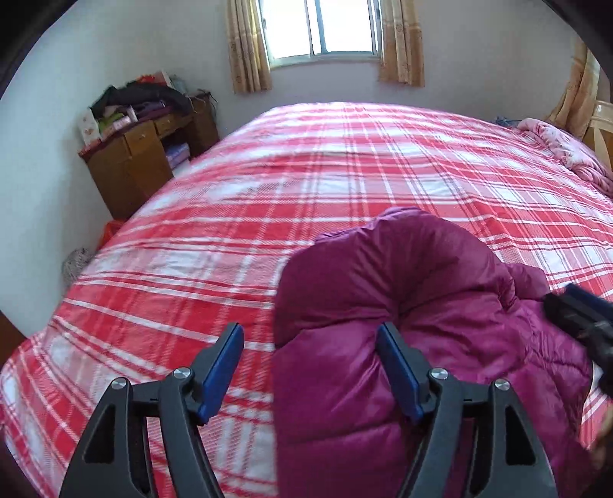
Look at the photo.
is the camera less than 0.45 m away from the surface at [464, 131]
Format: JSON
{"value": false}

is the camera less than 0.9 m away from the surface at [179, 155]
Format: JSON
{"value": false}

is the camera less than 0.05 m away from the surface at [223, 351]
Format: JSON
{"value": false}

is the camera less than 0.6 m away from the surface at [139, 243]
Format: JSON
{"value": true}

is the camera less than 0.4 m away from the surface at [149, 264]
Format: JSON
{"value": true}

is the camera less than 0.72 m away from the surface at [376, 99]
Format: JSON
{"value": false}

